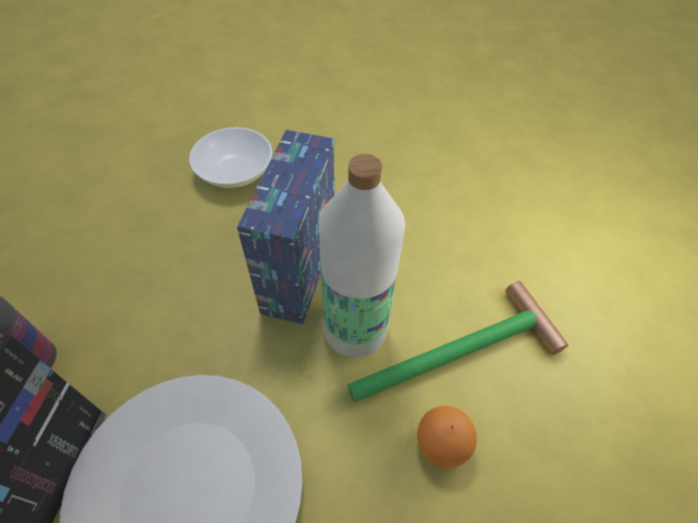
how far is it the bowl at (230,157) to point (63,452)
21.0 inches
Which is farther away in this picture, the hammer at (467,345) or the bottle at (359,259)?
the hammer
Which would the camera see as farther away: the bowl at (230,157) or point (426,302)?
the bowl at (230,157)
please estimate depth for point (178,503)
21.7 inches
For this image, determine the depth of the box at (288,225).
21.2 inches
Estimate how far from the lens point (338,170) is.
34.2 inches
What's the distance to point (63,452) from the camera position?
21.2 inches
